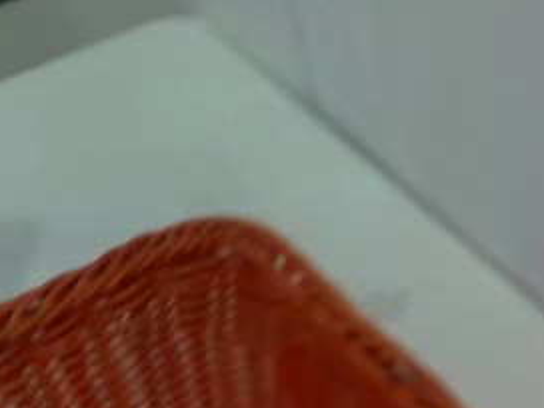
Question: What's the z-distance of the spot at 175,235 from the camera (inches)?
Answer: The estimated depth of the spot at 175,235 from the camera is 17.3 in.

Question: Find the distance between the spot at 479,159 and the camera. I need it in inches.
Answer: The photo places the spot at 479,159 at a depth of 19.6 in.

Question: Between the spot at 223,145 and the spot at 85,9, how much farther out is the latter (inches)?
Answer: The depth gap between the spot at 223,145 and the farther spot at 85,9 is 13.4 in.

Question: Range to the spot at 135,275 (inches)?
Answer: As far as I can tell, the spot at 135,275 is 17.2 in from the camera.

Question: What distance is the spot at 241,351 from the camera at (inches)?
Answer: Measured from the camera, the spot at 241,351 is 17.9 in away.

Question: Check: the spot at 451,319 nearer than 10 in to camera?
Answer: no

Question: Could you tell me how far apart the spot at 223,145 and the spot at 85,9 really are (inches)?
Answer: In the real scene, the spot at 223,145 and the spot at 85,9 are separated by 15.3 in, point to point.

